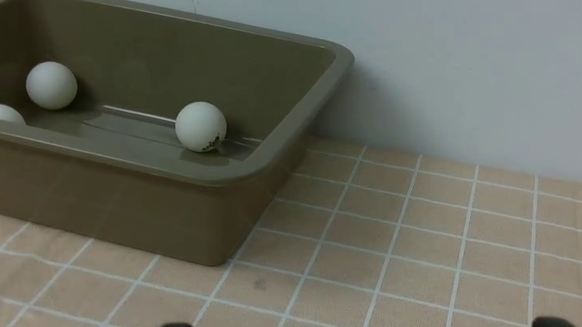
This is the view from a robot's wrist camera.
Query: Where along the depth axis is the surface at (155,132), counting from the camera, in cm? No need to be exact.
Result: 62 cm
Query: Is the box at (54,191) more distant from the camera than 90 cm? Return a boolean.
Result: False
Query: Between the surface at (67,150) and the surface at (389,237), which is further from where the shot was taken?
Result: The surface at (389,237)
